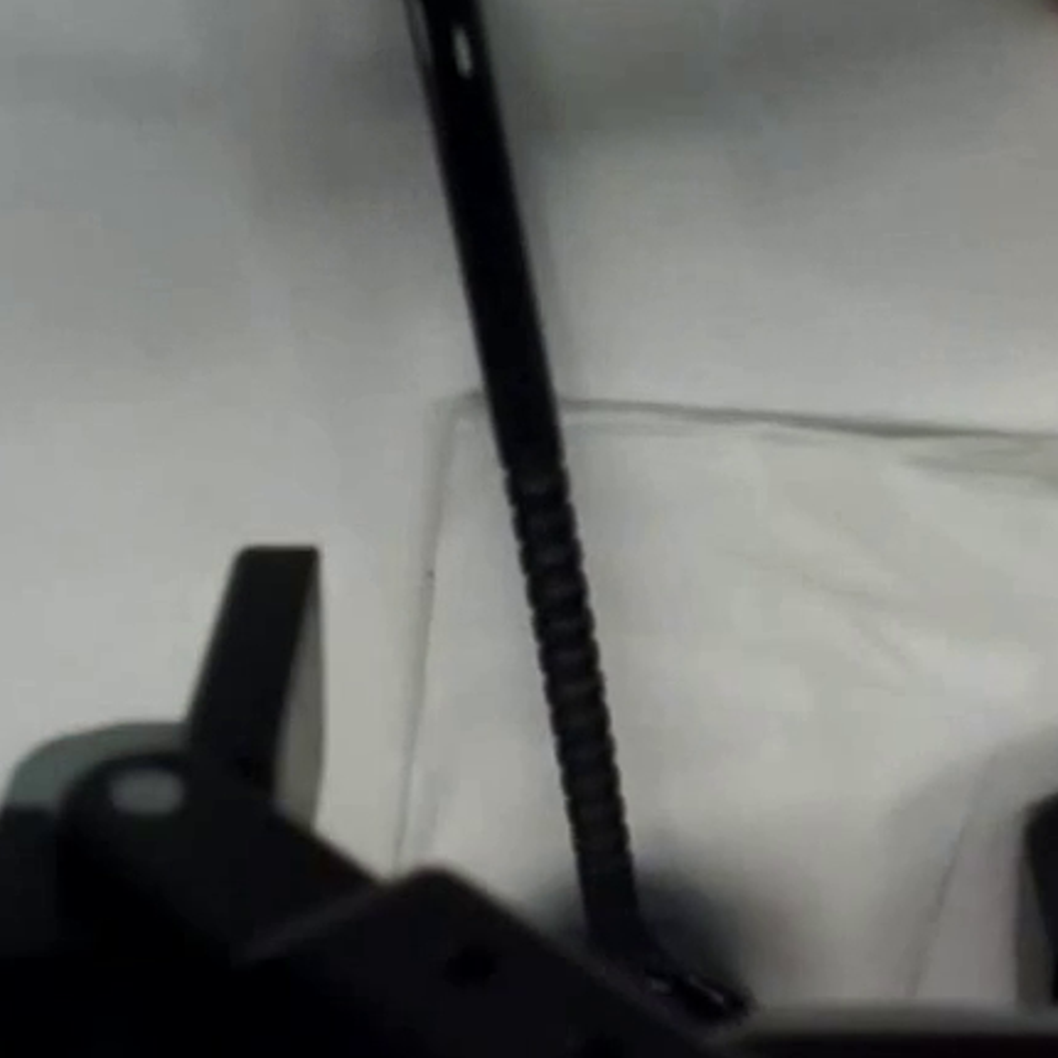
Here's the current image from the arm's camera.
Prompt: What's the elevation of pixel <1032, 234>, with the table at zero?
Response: It's 0.0 cm up.

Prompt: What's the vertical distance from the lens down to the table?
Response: It's 16.9 cm up.

